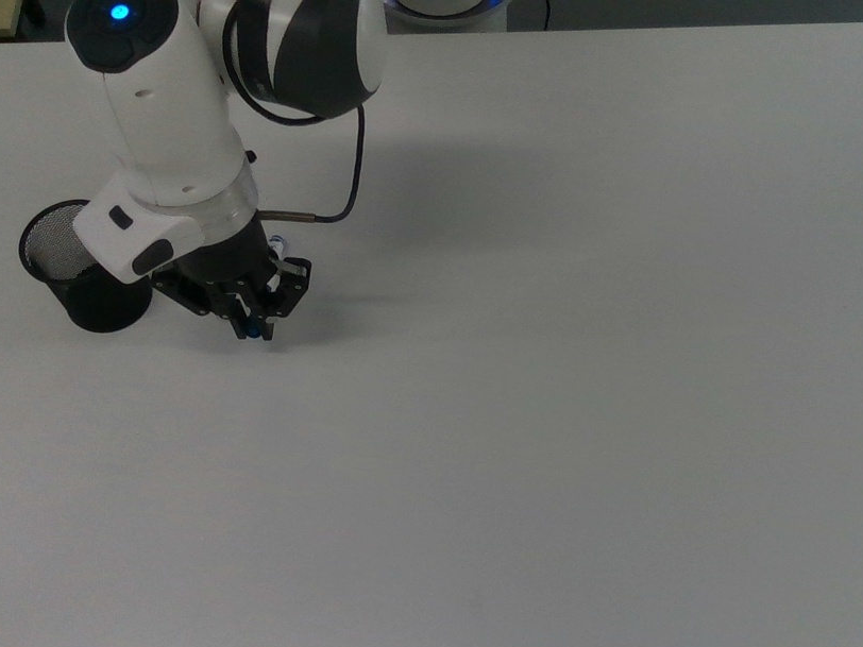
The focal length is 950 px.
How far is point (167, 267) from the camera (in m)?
0.792
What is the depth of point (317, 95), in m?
0.641
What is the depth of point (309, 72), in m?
0.631
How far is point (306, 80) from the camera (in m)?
0.633
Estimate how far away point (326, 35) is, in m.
0.617
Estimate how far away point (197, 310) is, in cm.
83.0
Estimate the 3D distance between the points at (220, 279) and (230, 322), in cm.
11.8
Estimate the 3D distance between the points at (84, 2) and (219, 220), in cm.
16.6
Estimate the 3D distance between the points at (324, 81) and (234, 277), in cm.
19.1
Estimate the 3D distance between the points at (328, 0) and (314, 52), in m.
0.034
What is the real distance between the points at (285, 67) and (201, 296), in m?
0.271
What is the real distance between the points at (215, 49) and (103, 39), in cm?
9.1
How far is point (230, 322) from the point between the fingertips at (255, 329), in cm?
2.9
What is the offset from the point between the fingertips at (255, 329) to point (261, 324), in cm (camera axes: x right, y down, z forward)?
1.4, -0.3, -2.9
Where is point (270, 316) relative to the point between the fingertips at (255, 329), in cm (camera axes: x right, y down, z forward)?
2.3, -1.0, -3.4
